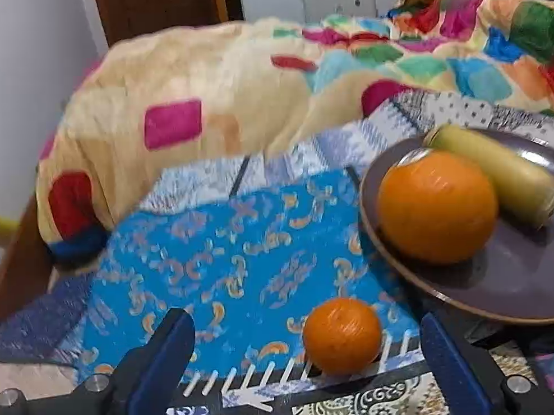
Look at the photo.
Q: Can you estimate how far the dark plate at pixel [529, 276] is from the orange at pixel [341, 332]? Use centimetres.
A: 11.7 centimetres.
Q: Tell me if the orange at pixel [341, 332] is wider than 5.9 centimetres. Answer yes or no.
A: No.
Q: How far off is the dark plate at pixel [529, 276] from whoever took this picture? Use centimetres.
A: 16.8 centimetres.
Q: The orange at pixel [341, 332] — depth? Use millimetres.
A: 142 millimetres.
